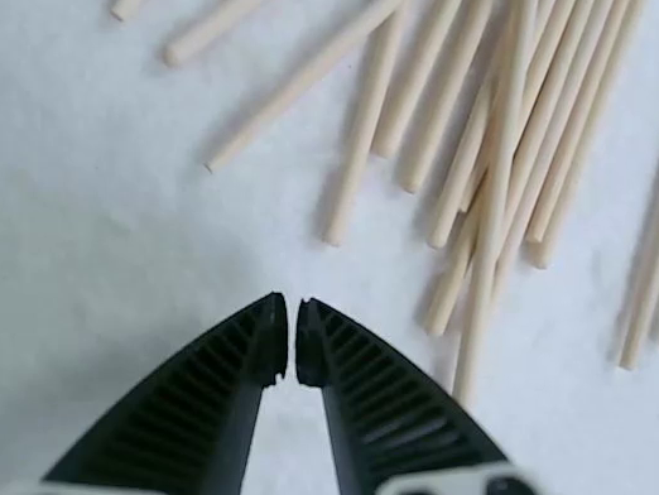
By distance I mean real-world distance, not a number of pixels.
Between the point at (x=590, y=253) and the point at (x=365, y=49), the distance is 10 cm.
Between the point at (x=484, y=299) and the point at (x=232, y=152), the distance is 8 cm.
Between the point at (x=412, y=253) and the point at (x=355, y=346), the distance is 6 cm.
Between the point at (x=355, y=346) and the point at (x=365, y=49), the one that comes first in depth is the point at (x=355, y=346).
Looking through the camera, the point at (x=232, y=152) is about 15 cm away.
